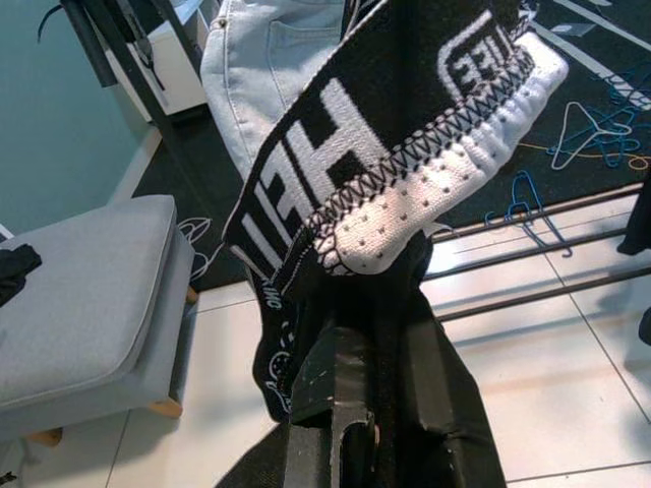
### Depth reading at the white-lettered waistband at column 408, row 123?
0.070 m

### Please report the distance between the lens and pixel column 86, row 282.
0.782 m

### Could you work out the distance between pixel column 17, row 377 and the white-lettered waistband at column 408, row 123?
0.798 m

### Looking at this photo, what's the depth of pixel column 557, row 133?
1.154 m

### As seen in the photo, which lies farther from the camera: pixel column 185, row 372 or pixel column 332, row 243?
pixel column 185, row 372

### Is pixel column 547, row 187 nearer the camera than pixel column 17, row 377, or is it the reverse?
pixel column 17, row 377

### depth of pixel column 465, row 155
0.068 m

